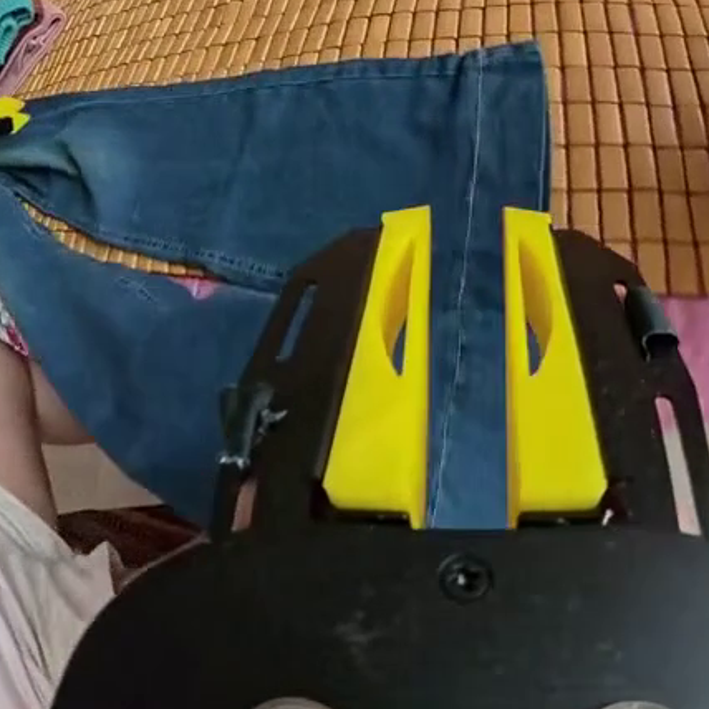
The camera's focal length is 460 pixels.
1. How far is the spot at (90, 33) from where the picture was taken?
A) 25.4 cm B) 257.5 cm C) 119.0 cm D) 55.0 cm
D
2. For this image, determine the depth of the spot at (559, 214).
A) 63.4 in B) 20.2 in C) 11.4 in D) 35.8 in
C
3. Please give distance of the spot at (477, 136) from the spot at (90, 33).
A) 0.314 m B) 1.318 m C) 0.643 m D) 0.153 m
C
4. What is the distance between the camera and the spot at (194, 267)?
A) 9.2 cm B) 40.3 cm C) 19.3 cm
B
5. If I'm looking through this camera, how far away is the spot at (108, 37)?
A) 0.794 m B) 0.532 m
B
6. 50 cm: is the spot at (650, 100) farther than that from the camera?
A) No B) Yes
A
